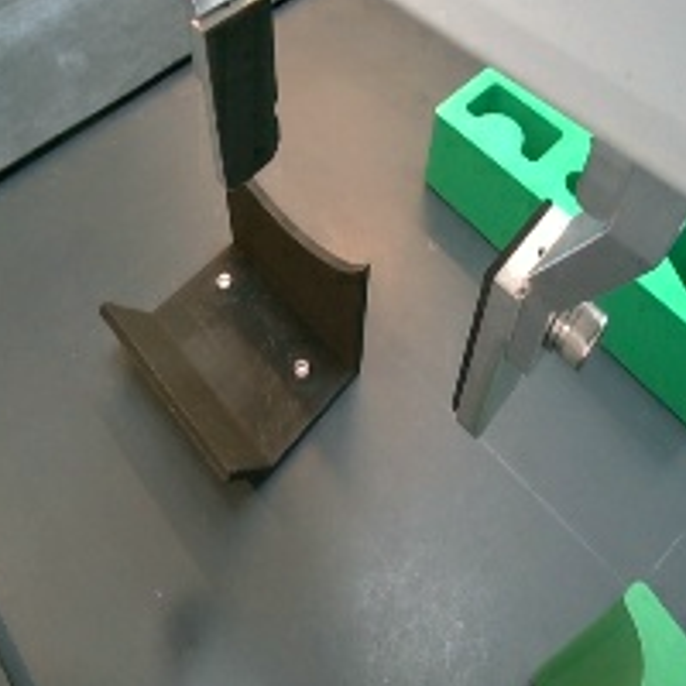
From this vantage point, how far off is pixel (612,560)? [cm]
29.4 centimetres
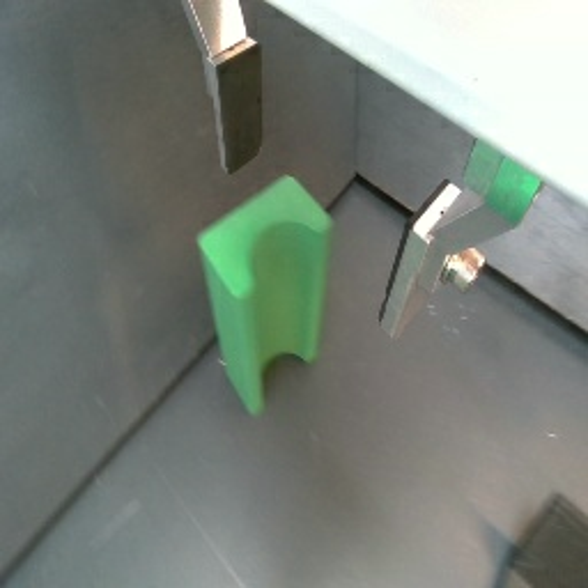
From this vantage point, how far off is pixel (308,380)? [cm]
25.3 centimetres
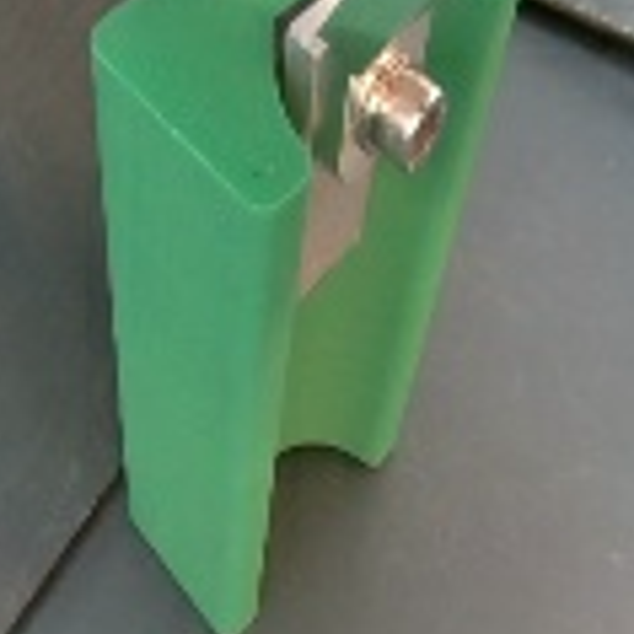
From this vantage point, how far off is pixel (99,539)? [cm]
18.8 centimetres
